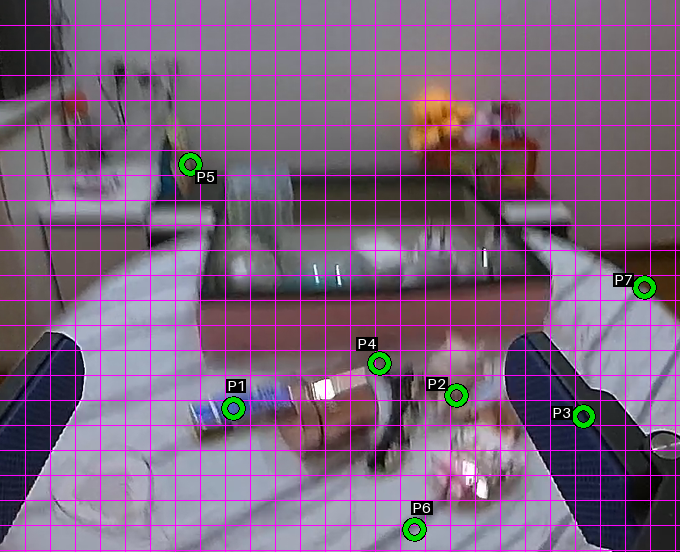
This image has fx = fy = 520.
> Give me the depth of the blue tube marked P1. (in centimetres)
31.5
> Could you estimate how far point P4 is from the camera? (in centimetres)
37.9
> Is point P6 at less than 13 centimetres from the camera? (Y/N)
N
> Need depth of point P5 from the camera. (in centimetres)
142.2
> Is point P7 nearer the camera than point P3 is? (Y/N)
N
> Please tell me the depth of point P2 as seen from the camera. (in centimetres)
32.8
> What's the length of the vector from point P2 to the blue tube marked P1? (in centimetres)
14.2
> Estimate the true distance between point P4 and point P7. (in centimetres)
176.7
